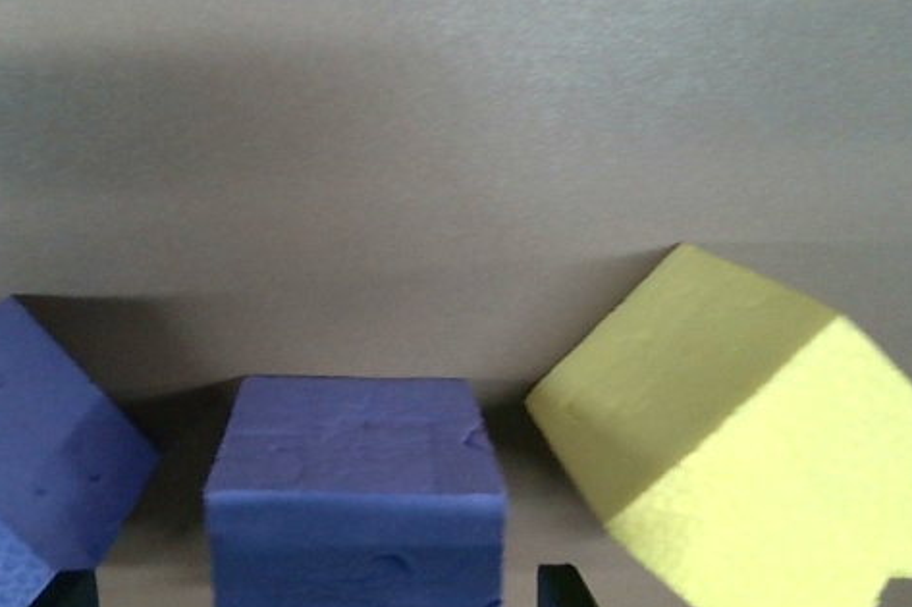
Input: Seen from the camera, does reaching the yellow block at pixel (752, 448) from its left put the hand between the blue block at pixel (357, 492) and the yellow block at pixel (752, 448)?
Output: yes
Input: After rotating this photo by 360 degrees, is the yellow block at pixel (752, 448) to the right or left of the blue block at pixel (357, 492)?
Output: right
